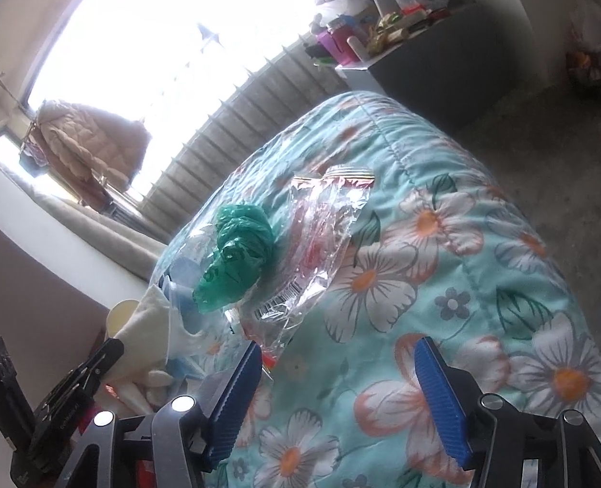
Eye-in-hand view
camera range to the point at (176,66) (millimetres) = 1805
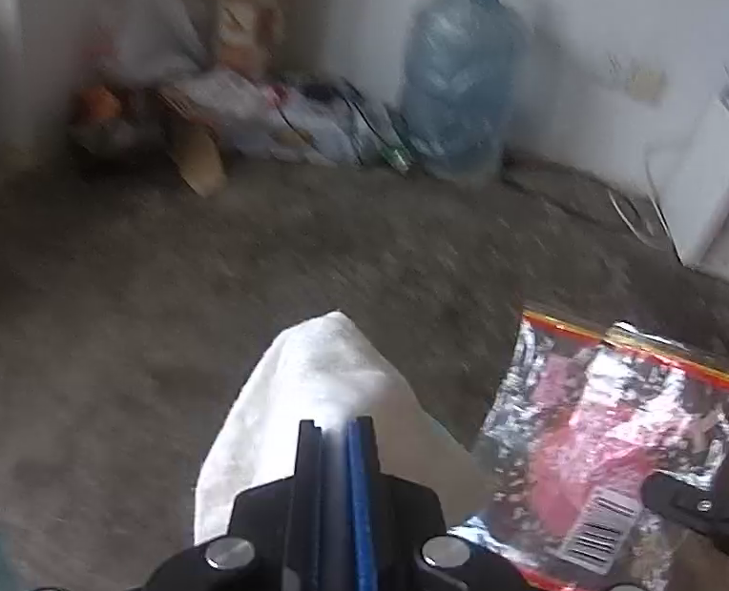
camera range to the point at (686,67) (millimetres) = 1196
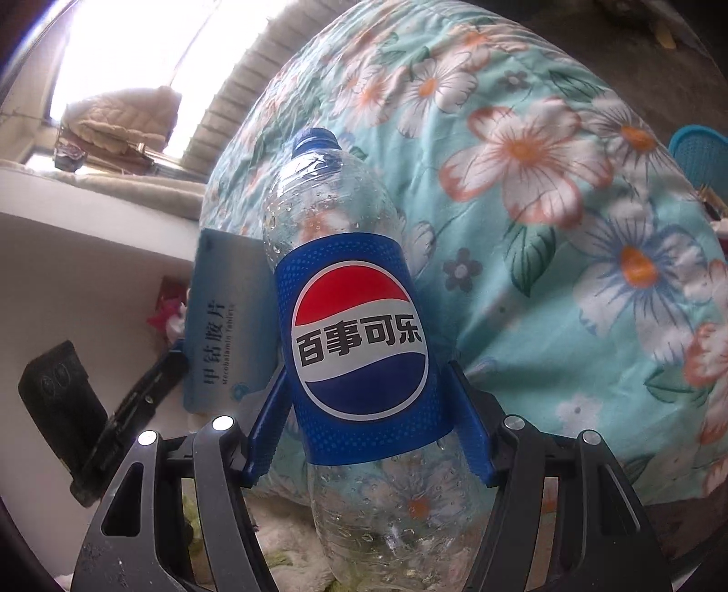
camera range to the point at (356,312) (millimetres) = 92
